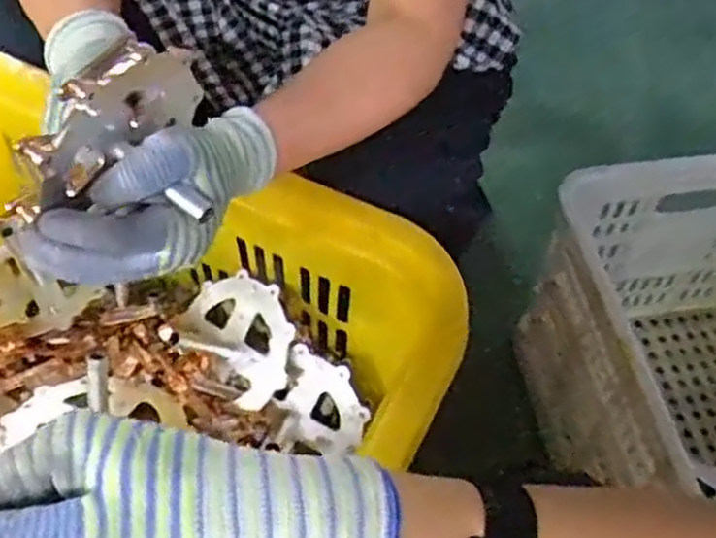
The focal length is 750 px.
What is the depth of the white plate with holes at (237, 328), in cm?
65.9
